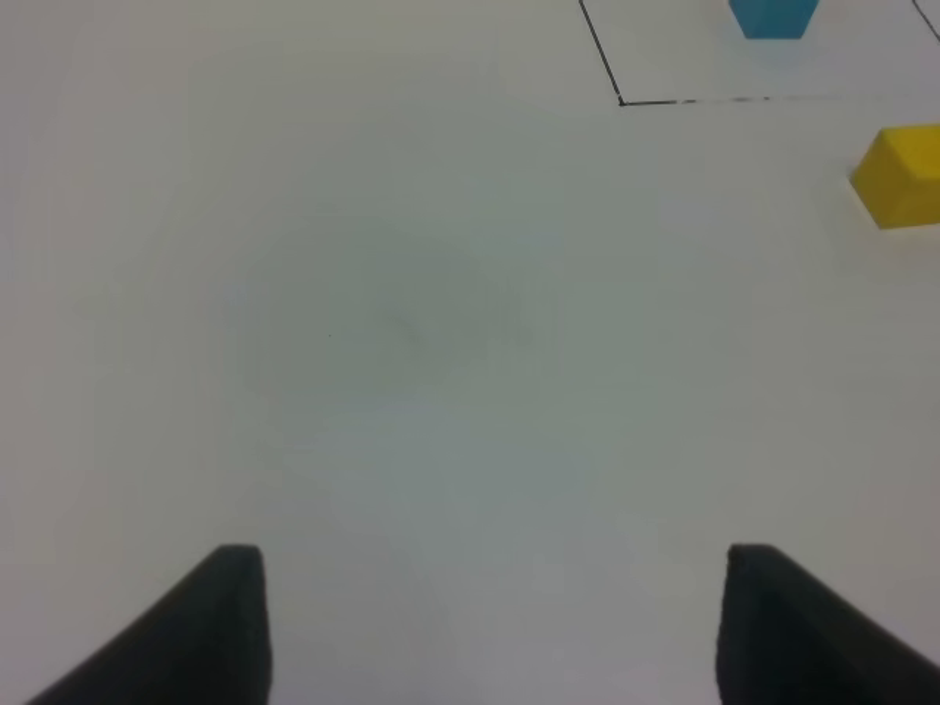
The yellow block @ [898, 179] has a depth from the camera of 18.4 inches.
